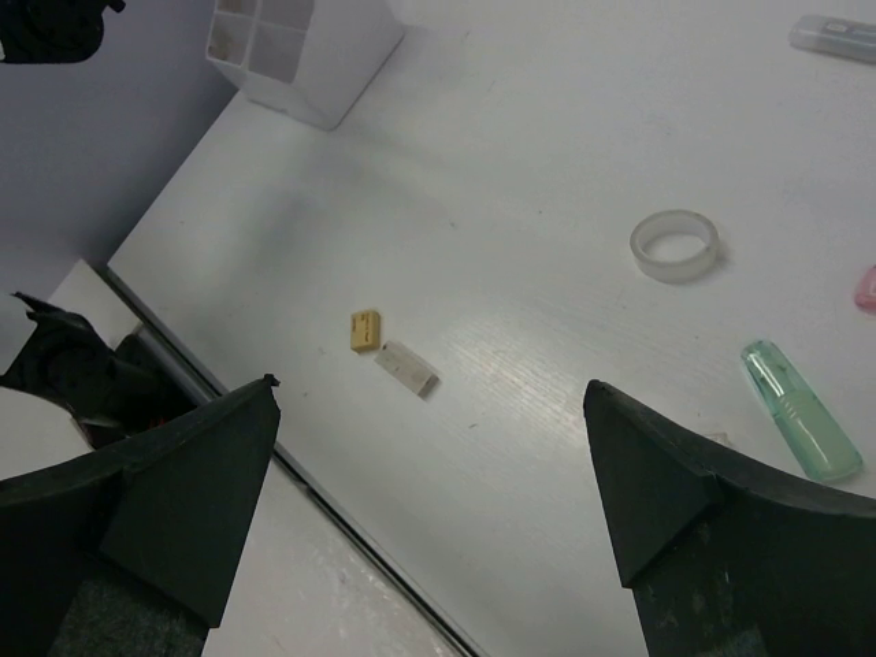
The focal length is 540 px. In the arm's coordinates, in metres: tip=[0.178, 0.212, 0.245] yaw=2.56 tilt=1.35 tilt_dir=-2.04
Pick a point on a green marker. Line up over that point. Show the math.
Green marker: pixel (823, 448)
Spot straight below the gripper: (600, 500)
Error right in the picture ≈ 0.122 m
Error up in the picture ≈ 0.018 m
Picture right, in the arm's axes = (cos(yaw), sin(yaw)) = (cos(2.56), sin(2.56)) = (-0.836, 0.549)
Picture up, in the arm's axes = (-sin(yaw), cos(yaw)) = (-0.549, -0.836)
Move = error right * picture right + error up * picture up = 0.122 * (-0.836, 0.549) + 0.018 * (-0.549, -0.836) = (-0.112, 0.052) m
New position = tip + move = (0.178, 0.212) + (-0.112, 0.052) = (0.066, 0.264) m
Distance to move = sqrt((-0.112)^2 + 0.052^2) = 0.123 m
Lined up before the move (within 0.02 m)? 0.123 >= 0.02, so no
